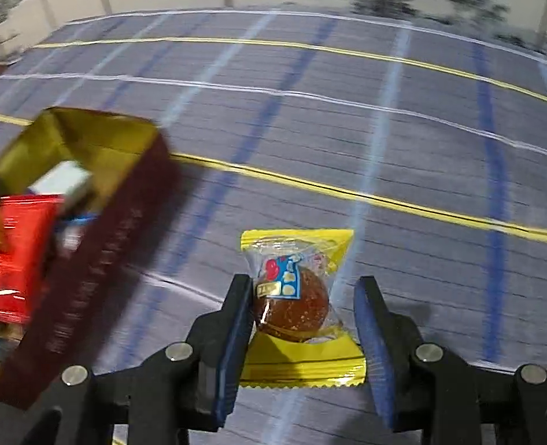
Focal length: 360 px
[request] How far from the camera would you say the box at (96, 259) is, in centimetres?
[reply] 21.3 centimetres
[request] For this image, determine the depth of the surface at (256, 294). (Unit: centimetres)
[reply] 11.0 centimetres
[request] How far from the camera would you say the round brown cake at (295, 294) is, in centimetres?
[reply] 10.6 centimetres
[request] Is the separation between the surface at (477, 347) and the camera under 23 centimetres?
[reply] Yep
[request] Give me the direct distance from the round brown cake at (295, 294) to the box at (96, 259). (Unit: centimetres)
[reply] 16.3 centimetres
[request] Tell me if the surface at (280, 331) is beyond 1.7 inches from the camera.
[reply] Yep
